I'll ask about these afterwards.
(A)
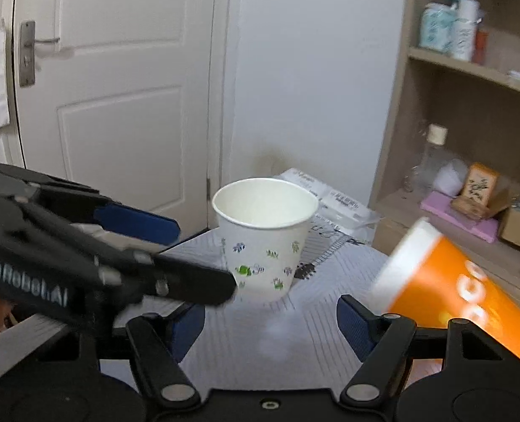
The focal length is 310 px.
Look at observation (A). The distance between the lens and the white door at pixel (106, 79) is 87 cm.
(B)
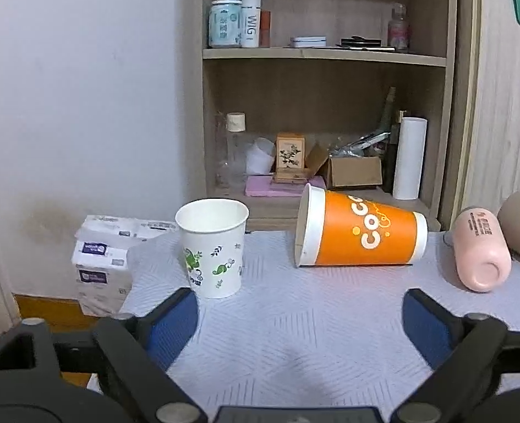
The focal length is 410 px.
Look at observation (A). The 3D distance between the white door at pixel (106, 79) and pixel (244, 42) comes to 56 cm.
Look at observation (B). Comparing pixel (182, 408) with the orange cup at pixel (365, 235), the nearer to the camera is pixel (182, 408).
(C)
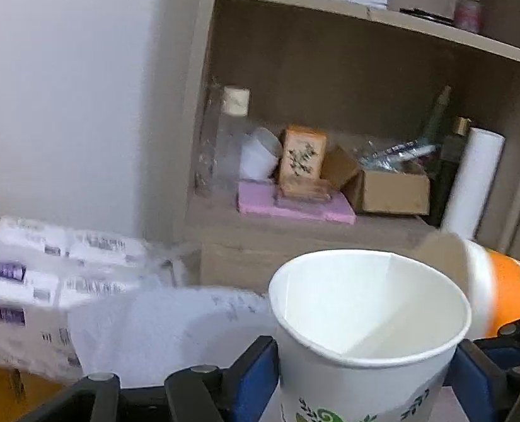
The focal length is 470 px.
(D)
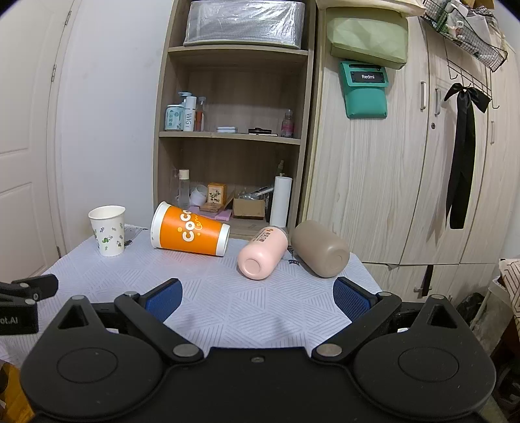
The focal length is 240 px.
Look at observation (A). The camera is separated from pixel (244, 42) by 112 cm.
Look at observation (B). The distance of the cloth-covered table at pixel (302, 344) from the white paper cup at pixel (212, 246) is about 12 cm.
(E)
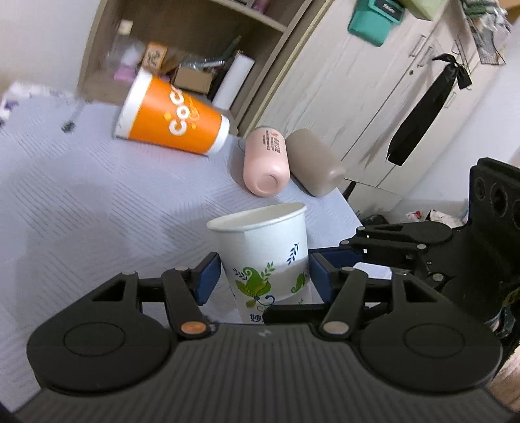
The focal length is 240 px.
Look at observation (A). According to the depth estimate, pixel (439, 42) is 40 cm from the camera.
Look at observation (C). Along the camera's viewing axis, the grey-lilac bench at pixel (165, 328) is 28 cm out.
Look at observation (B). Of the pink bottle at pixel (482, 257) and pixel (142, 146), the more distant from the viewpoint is pixel (142, 146).
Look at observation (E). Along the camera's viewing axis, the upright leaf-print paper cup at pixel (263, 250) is 12 cm out.
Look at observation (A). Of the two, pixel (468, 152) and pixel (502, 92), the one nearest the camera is pixel (502, 92).
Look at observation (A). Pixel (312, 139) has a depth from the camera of 107 cm.
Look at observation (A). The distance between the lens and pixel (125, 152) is 104 cm.
